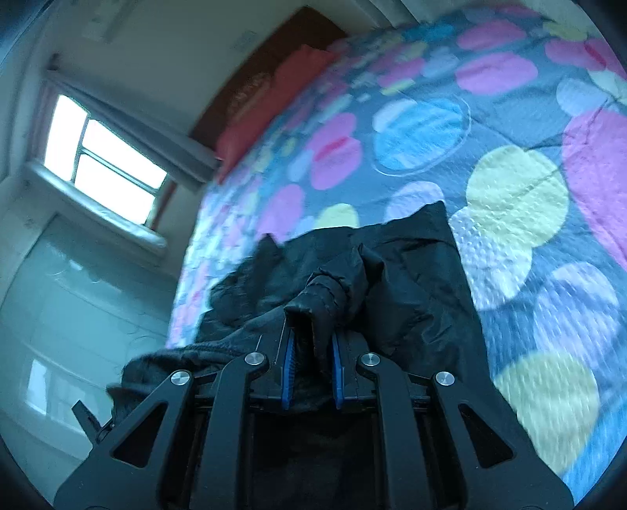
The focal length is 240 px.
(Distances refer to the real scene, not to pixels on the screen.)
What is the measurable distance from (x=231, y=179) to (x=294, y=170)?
28.44 inches

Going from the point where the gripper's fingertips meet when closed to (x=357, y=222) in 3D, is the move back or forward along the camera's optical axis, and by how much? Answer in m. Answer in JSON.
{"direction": "forward", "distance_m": 0.165}

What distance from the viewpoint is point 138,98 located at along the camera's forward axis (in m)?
1.14

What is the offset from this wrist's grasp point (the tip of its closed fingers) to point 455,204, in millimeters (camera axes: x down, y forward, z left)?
(-83, 67, -131)

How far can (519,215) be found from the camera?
0.14m

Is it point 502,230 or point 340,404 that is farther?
point 502,230

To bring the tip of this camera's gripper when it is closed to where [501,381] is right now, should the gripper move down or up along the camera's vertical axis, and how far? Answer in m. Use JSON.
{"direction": "down", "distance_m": 0.052}

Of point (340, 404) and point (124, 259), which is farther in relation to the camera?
point (124, 259)

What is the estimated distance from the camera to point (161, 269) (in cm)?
228.5

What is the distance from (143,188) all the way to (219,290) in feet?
6.86

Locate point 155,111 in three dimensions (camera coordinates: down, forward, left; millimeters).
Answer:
(-1055, 1263, 1186)

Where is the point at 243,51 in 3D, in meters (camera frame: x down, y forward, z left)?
(-1.336, 1.126, 0.472)

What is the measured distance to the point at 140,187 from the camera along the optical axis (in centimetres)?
175.4

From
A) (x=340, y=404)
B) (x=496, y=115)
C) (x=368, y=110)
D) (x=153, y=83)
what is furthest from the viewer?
(x=153, y=83)

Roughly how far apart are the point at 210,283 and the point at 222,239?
155mm

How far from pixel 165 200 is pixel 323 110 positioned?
1.80 m

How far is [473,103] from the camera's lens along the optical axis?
207 mm

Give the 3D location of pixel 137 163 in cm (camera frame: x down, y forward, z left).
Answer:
(-80.4, 161.1, 158.3)

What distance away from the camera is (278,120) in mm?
929

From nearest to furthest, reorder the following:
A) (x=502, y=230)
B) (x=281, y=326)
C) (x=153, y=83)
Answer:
(x=281, y=326)
(x=502, y=230)
(x=153, y=83)

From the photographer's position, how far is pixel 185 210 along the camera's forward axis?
1.88 metres

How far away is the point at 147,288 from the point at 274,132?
2146 millimetres

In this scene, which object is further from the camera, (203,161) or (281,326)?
(203,161)

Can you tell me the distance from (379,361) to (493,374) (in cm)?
12.2

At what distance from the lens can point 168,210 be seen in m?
1.85

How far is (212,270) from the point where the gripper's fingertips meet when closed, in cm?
60.0

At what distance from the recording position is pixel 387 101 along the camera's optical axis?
1.174ft
